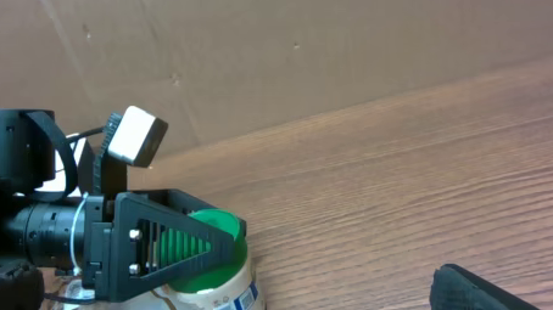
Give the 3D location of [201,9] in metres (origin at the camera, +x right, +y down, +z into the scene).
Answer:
(-0.109, -0.212, 0.556)

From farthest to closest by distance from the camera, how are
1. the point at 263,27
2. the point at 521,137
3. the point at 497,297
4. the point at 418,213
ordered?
the point at 263,27, the point at 521,137, the point at 418,213, the point at 497,297

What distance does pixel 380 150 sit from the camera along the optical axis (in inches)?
19.52

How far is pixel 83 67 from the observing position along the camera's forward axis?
0.591m

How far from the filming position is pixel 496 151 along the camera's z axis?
17.07 inches

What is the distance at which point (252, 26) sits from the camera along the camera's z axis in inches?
22.42

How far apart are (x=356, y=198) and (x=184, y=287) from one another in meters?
0.218

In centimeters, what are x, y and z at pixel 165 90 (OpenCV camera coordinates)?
(-17.8, -10.3, 61.3)

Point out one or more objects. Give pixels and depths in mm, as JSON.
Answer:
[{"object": "cardboard wall", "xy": [260, 7], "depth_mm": 558}, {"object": "small white jar", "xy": [218, 300], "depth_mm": 277}]

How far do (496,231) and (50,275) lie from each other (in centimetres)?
46.2

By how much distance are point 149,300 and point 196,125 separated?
350mm

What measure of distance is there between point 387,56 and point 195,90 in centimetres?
29.7

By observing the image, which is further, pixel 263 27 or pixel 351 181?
pixel 263 27

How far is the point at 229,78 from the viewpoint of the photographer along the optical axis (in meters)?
0.606

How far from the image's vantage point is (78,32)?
22.23 inches

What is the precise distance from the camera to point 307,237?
0.392 metres

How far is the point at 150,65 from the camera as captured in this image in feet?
1.945

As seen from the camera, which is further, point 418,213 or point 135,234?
point 418,213
